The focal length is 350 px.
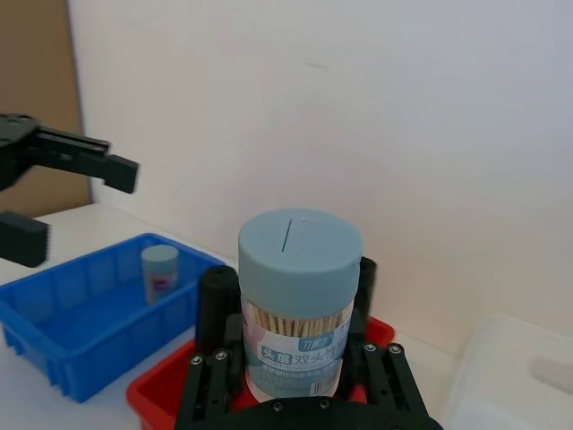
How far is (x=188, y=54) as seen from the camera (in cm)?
58.4

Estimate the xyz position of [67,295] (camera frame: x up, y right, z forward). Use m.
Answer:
(-0.110, -0.299, 0.480)

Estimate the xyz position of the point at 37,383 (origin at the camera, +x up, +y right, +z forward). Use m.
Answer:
(-0.183, -0.269, 0.379)

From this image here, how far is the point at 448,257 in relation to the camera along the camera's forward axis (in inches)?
17.52

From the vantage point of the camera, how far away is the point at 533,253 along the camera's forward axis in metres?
0.391

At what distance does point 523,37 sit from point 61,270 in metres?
0.601

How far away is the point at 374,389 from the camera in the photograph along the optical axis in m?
0.122

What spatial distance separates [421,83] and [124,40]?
1.812 ft

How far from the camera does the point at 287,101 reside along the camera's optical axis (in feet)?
1.670

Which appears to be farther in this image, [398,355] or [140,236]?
[140,236]

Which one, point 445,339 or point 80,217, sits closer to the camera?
point 445,339

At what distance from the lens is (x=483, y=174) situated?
0.396 metres

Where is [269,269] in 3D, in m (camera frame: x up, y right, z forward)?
(-0.017, -0.005, 0.111)

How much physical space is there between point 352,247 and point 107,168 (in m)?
0.165

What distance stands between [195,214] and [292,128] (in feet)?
0.926

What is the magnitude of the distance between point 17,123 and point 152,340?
12.17 inches

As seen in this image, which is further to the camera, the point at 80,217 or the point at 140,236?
the point at 80,217

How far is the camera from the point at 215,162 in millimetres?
620

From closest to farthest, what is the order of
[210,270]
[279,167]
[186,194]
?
[210,270]
[279,167]
[186,194]

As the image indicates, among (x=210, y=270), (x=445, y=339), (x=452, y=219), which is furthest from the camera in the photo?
(x=445, y=339)

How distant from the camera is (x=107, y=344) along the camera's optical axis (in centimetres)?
36.3

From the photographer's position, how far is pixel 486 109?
1.240ft

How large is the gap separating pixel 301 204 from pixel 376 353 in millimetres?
413
